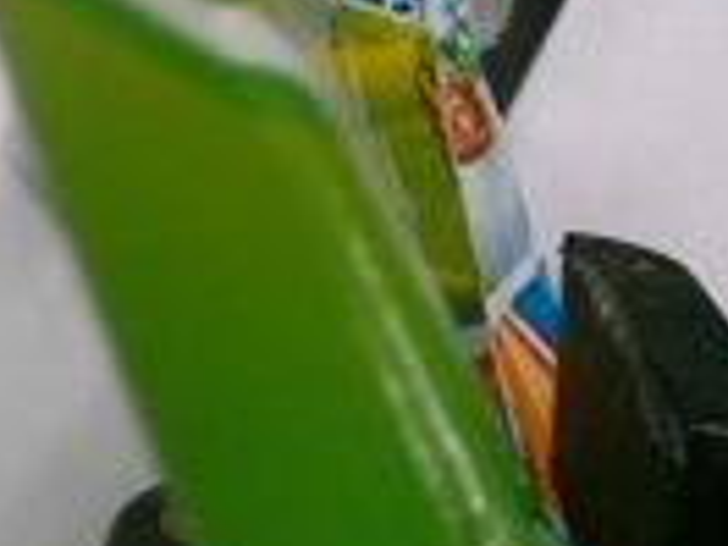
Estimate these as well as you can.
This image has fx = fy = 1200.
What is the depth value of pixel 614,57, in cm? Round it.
33 centimeters

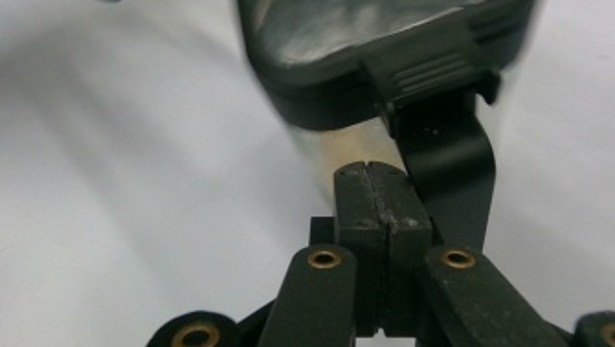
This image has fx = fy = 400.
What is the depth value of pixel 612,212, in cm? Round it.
13 centimeters

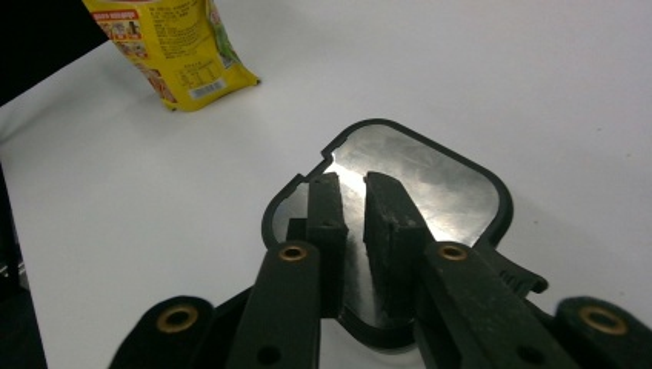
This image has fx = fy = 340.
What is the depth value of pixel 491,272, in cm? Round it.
6 centimeters

